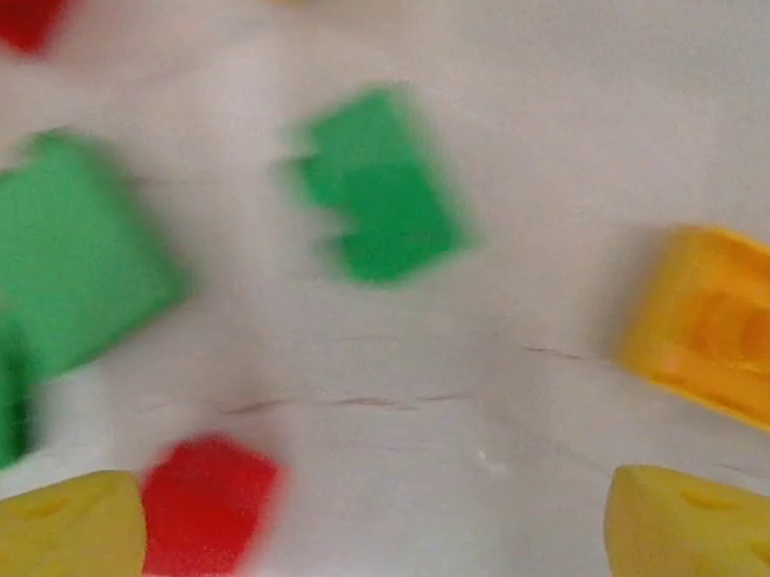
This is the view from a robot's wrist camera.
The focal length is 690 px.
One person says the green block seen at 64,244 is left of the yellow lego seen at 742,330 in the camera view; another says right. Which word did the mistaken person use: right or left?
Right
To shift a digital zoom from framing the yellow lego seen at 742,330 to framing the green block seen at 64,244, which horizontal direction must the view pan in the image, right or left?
Left
